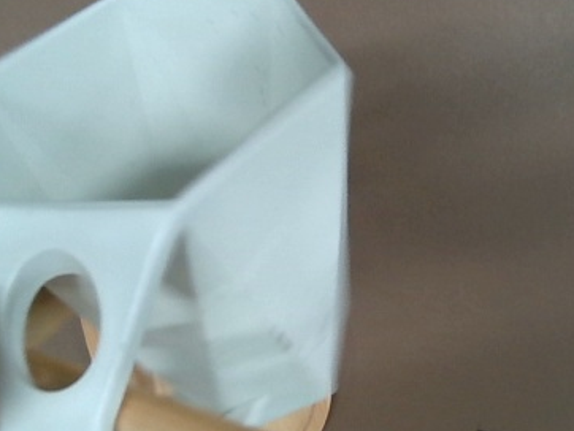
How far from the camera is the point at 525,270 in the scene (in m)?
0.377

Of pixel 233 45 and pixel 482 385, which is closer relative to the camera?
pixel 233 45

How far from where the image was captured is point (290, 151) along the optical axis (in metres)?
0.117

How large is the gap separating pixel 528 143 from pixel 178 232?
0.312m

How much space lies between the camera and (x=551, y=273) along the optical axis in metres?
0.377

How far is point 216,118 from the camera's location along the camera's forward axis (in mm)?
189

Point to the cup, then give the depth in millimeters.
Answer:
(191,198), 105 millimeters

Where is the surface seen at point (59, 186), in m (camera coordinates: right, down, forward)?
(-0.059, -0.008, 0.165)

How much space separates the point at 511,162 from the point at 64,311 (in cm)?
30.1

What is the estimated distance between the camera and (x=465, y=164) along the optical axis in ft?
1.203

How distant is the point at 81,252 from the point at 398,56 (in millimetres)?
289

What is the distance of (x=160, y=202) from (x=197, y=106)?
89mm

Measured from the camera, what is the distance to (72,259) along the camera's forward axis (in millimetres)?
107

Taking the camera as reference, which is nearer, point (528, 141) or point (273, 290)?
point (273, 290)

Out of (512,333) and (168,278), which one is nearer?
(168,278)

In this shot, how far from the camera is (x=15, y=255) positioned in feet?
0.351

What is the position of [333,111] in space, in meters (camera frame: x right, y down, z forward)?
(0.009, -0.020, 0.122)

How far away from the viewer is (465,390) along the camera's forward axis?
0.388 meters
